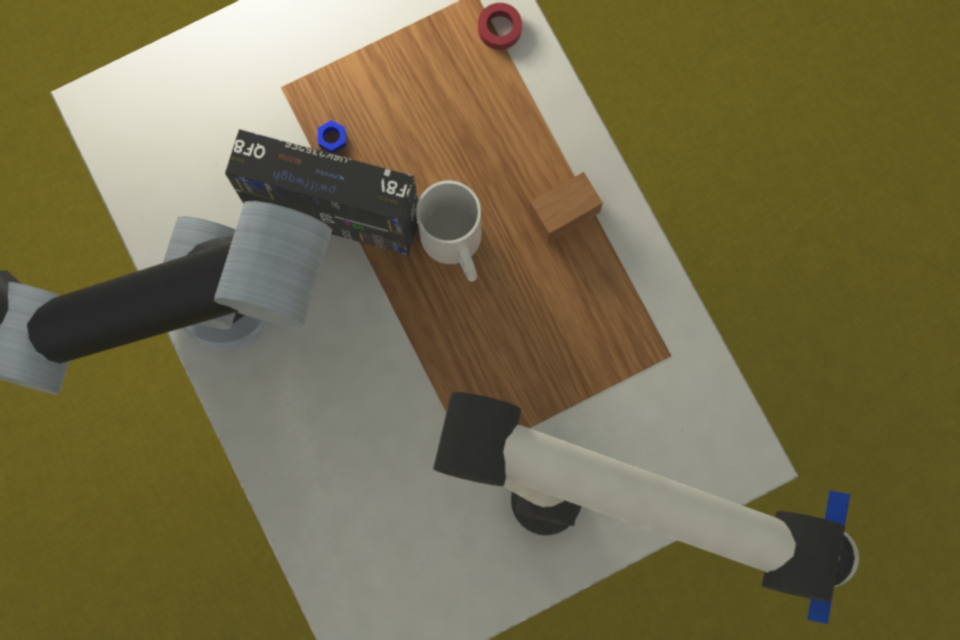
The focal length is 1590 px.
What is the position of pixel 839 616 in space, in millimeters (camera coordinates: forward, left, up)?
(2520, -570, -470)

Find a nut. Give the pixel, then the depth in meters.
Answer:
(327, 129), 1.877 meters

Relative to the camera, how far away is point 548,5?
2.708 meters

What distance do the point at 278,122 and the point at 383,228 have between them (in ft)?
0.765

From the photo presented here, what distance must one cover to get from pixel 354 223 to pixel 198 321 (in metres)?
0.267

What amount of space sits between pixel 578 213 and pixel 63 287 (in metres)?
1.139

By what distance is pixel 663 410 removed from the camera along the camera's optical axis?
1.825 meters

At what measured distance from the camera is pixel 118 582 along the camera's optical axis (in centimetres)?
253.7

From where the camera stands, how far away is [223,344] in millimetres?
1809

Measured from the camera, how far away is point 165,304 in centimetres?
155.6

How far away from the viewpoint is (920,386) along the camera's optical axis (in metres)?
2.585

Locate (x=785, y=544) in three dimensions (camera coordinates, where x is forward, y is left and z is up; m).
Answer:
(1.347, -0.259, -0.190)

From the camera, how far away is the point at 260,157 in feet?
5.601

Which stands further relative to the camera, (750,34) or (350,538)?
(750,34)

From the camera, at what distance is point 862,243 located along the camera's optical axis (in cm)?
262.9

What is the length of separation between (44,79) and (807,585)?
1.802 meters

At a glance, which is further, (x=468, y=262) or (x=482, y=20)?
(x=482, y=20)

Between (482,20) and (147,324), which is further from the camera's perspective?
(482,20)
